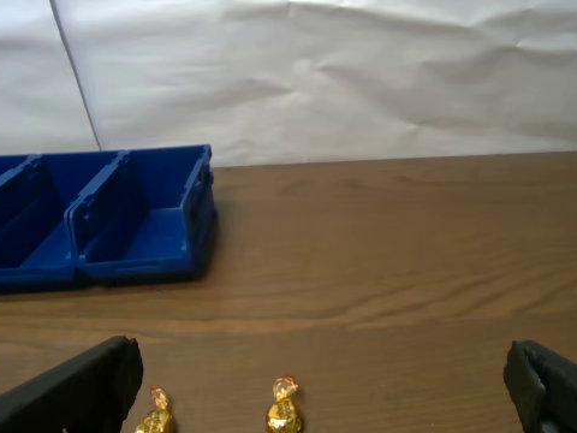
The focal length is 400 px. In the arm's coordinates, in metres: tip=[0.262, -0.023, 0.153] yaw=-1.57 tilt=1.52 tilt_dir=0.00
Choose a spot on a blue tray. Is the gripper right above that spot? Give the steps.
Blue tray: pixel (77, 217)
Going straight down, the gripper lands: below the image
Gap right in the image ≈ -0.224 m
Gap up in the image ≈ 0.219 m
Image right, in the arm's axes = (cos(yaw), sin(yaw)) = (cos(-1.57), sin(-1.57)) = (0.001, -1.000)
Image up, in the arm's axes = (-sin(yaw), cos(yaw)) = (1.000, 0.001)
Move = gap right * image right + gap up * image up = -0.224 * (0.001, -1.000) + 0.219 * (1.000, 0.001) = (0.219, 0.224) m
New position = tip + move = (0.262, -0.023) + (0.219, 0.224) = (0.481, 0.201) m
Length of the move = sqrt(0.219^2 + 0.224^2) = 0.313 m
Lined up (within 0.02 m)? 0.313 >= 0.02, so no
